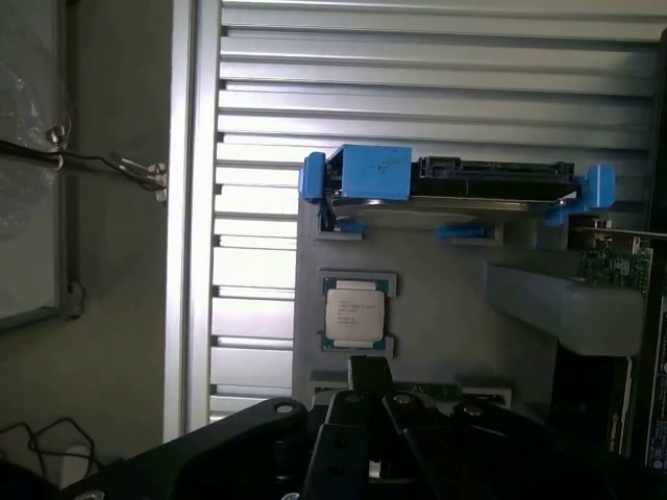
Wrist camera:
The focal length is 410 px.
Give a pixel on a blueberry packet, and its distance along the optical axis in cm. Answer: The camera can't see the blueberry packet from here.
